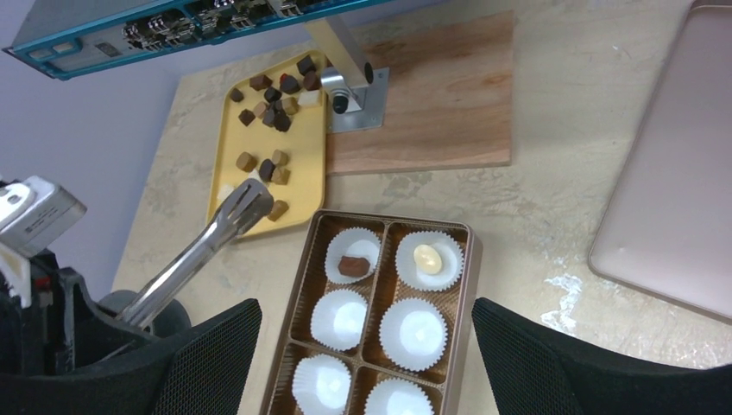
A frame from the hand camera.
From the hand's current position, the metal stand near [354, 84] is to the left.
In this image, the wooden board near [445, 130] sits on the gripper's right.
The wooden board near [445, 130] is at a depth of 47.8cm.
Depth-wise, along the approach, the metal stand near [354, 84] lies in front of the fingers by 39.4cm.
